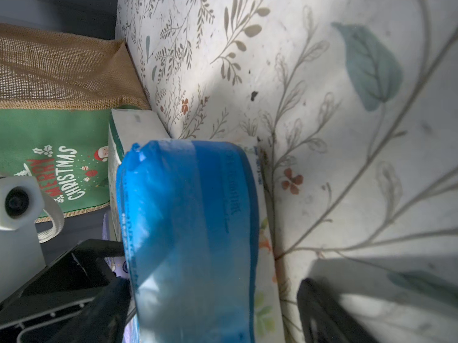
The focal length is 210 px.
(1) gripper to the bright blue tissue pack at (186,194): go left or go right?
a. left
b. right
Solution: a. left
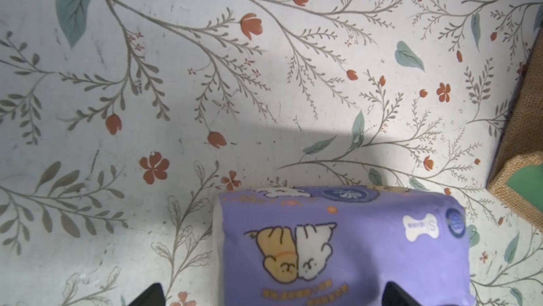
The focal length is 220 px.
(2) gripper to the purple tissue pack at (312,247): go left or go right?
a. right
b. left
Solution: a. right
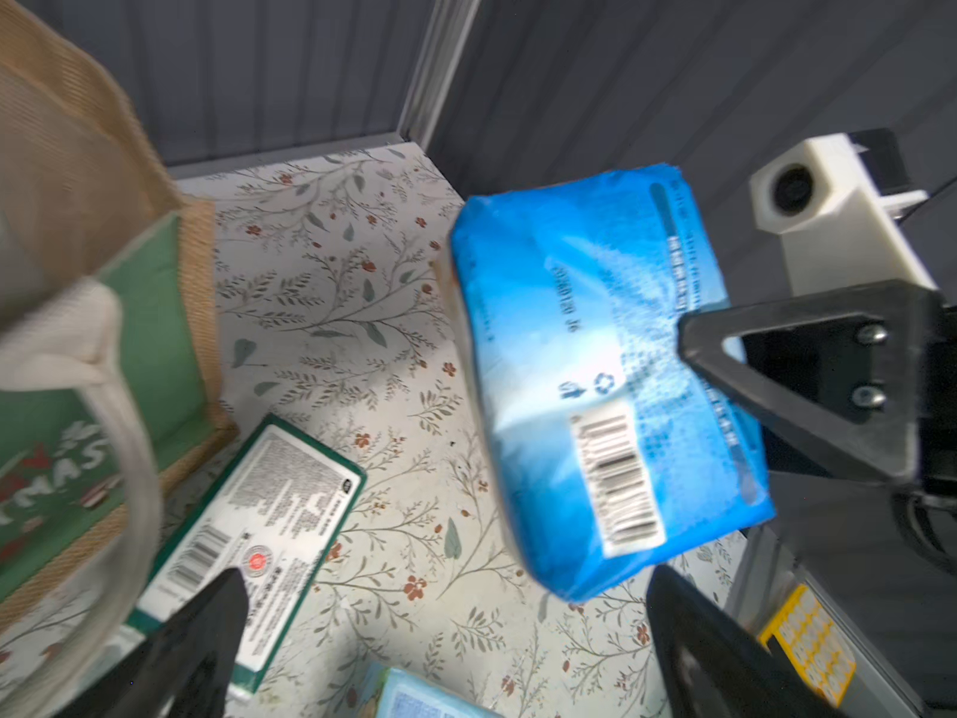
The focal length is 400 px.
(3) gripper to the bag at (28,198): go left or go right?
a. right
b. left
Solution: b. left
